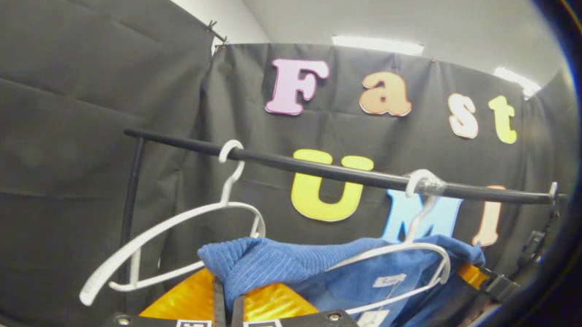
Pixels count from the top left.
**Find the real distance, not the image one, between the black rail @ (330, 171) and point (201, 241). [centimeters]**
78.2 centimetres.

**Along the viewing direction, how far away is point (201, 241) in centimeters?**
84.7 centimetres.

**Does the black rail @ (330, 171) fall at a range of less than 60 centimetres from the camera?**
Yep.

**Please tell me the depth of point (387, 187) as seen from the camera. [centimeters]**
24.8 centimetres.

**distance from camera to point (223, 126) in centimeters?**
101.9 centimetres.

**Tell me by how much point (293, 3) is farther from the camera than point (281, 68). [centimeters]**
104.3 centimetres.

